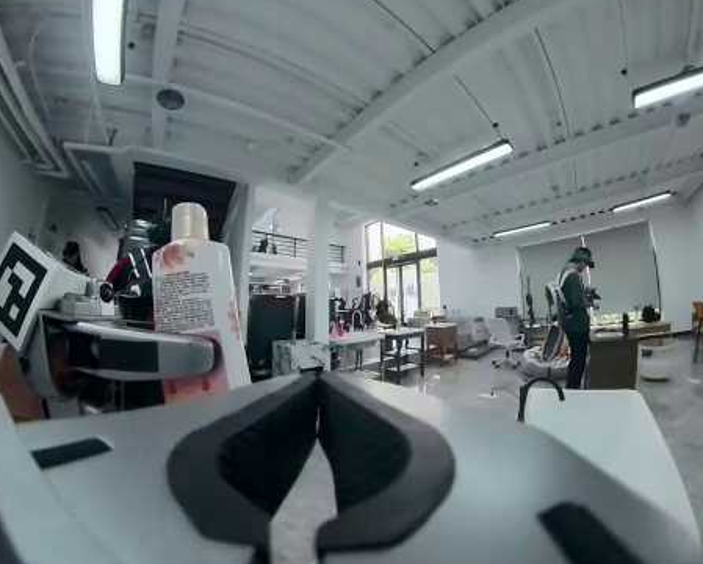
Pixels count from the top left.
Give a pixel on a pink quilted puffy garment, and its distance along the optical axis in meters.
not in the image
